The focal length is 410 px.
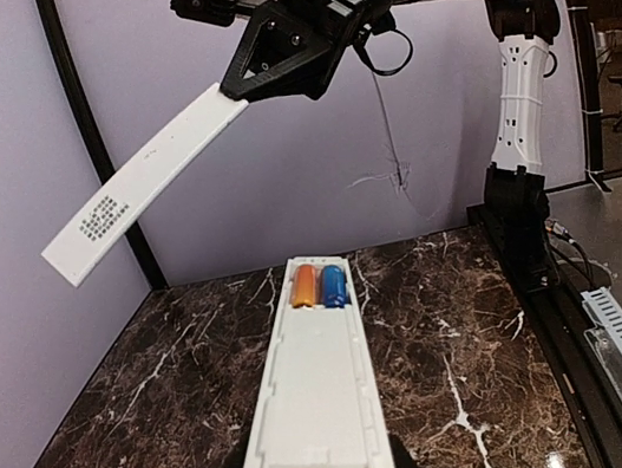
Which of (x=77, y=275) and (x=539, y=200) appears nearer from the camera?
(x=77, y=275)

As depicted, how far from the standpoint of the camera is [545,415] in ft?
1.097

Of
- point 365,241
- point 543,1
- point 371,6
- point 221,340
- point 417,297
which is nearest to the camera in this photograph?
point 371,6

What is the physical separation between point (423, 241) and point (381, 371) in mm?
317

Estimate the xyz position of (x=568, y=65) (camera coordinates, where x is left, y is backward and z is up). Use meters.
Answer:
(-0.491, -0.621, 0.323)

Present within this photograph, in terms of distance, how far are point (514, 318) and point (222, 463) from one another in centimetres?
49.3

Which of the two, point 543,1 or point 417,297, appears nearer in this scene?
point 543,1

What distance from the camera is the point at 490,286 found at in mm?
548

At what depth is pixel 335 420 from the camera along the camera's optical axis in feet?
0.272

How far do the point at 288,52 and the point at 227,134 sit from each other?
0.541m

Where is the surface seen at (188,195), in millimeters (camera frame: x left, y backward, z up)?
(265, -848, 83)

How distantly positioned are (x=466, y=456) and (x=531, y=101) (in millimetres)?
442

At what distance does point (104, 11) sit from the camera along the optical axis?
67.9cm

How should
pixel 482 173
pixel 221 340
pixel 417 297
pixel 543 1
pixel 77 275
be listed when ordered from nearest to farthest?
pixel 77 275, pixel 543 1, pixel 417 297, pixel 221 340, pixel 482 173

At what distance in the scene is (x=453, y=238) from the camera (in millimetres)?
700

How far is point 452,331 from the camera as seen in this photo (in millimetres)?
495

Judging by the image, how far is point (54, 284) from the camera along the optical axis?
63.4 cm

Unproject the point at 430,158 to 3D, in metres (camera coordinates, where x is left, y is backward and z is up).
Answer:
(-0.230, -0.751, 0.145)

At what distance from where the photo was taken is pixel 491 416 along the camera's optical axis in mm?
361

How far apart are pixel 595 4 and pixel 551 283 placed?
1.778 feet

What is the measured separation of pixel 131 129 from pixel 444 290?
694mm

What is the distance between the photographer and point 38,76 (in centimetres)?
65.7

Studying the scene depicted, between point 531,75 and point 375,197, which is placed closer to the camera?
point 531,75
